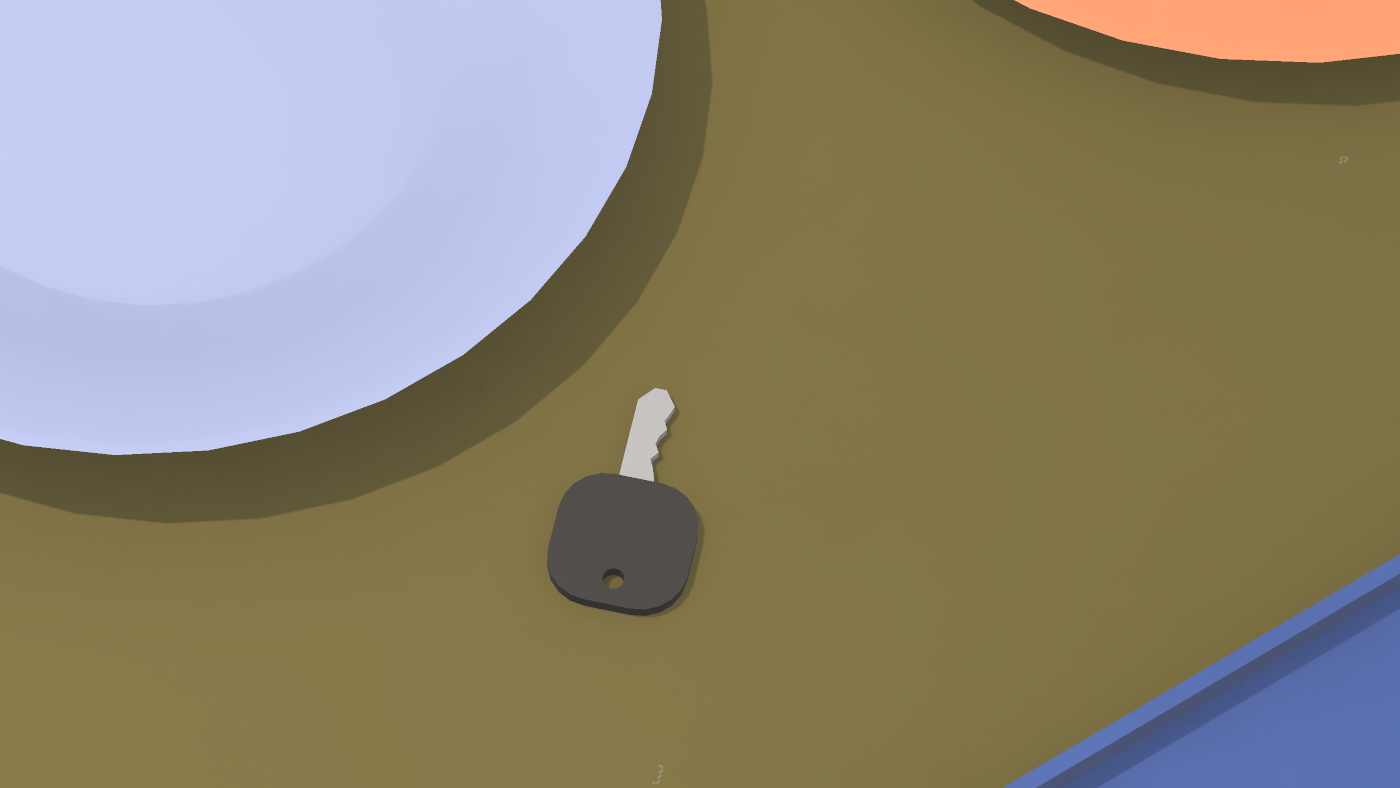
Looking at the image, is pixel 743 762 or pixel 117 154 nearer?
pixel 743 762

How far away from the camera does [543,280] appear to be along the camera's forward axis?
2.624 ft

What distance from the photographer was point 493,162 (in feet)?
2.710

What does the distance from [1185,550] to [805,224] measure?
0.317 ft

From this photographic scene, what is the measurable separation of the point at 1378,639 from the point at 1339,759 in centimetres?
2.5

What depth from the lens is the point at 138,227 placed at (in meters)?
0.826

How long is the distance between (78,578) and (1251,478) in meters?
0.215

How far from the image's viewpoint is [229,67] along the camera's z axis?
2.763ft

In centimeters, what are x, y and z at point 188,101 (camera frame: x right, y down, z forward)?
(-9.8, -5.6, 83.9)

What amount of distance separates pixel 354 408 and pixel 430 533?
0.098ft

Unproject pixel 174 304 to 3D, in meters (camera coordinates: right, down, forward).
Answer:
(-0.098, -0.017, 0.818)

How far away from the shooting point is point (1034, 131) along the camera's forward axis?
33.19 inches

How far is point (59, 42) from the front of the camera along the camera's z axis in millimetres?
844

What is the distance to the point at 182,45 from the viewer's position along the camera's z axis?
84.4 cm

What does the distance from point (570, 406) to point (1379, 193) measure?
0.527 ft

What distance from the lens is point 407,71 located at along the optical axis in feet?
2.764

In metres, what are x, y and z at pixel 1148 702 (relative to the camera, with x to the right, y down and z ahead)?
(0.079, 0.054, 0.776)

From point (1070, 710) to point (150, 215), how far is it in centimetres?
19.6

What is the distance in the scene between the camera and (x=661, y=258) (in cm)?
82.9

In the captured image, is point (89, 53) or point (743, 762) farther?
point (89, 53)
